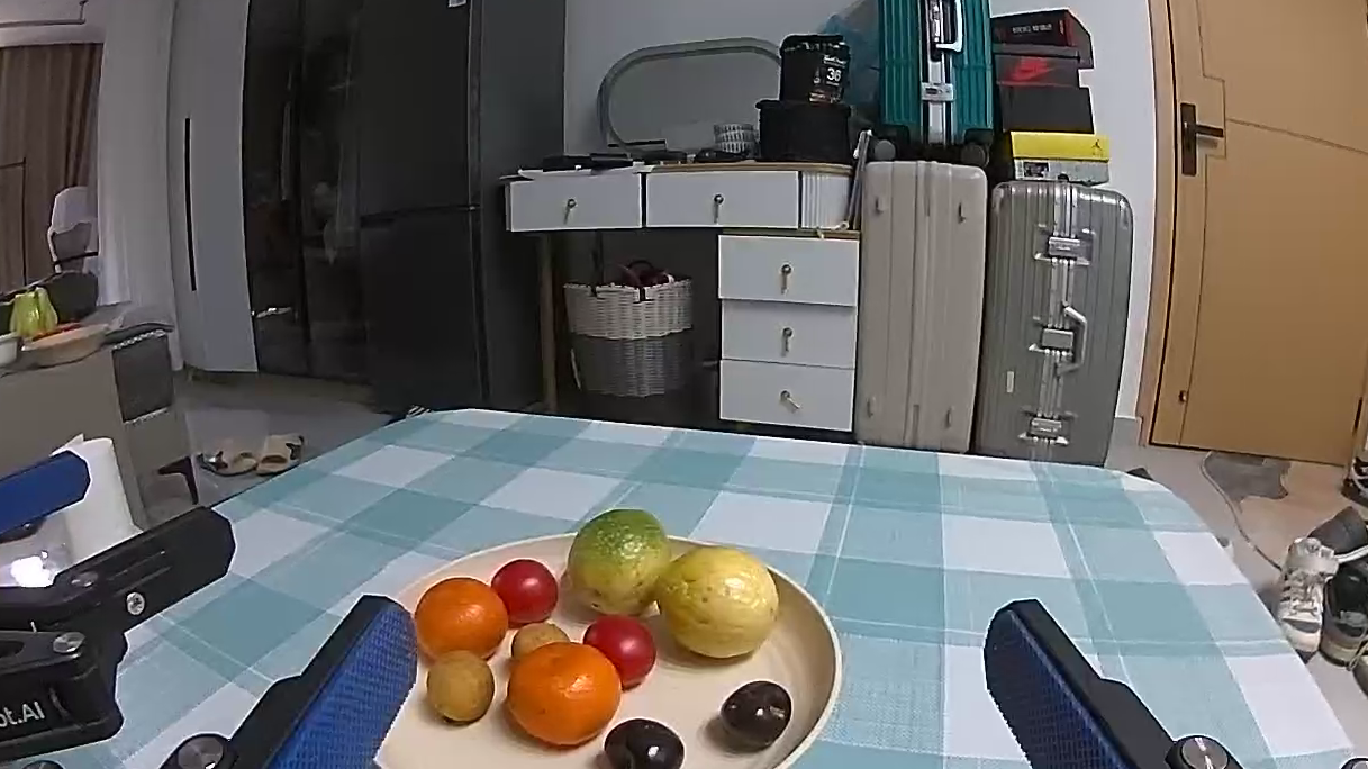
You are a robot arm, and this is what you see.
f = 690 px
1. Would a finger opening of 3.2 cm be wide enough for the yellow lemon at (717, 603)?
No
2. Using the wrist camera's axes, express the position of the yellow lemon at (717, 603) relative to the green-yellow citrus at (619, 560) as left/right, up/down and forward/back distances.
Right 4.2 cm, then down 1.1 cm, then back 3.1 cm
